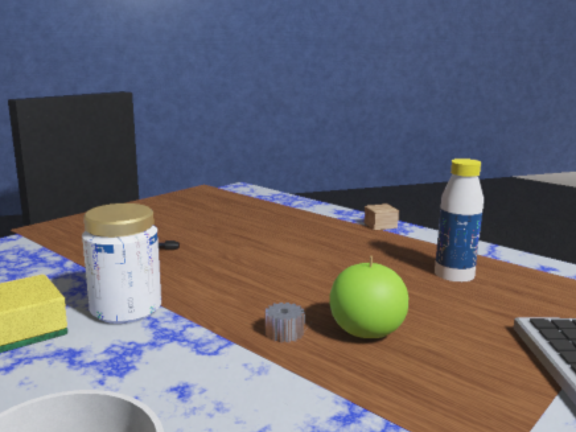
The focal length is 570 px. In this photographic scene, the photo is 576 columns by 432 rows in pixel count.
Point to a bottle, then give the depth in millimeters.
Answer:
(460, 222), 627 millimeters

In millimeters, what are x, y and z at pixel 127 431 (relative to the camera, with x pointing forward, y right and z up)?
(284, -81, -108)

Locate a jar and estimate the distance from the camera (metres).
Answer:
(122,262), 0.513 metres

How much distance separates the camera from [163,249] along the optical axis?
0.729 metres

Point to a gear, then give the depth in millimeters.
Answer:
(284, 323), 507 millimeters

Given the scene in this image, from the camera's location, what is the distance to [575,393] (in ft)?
1.412

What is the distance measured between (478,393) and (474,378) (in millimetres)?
20

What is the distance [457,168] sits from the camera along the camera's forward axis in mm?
621

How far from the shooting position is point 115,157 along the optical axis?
248.8cm

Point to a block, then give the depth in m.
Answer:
(381, 217), 0.809 m

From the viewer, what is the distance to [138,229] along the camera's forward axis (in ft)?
1.693

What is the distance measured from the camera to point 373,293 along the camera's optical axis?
488mm

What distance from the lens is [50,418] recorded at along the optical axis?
11.06 inches

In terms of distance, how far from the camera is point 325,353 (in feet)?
1.622

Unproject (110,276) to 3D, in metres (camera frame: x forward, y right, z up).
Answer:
(0.516, -0.163, -0.056)
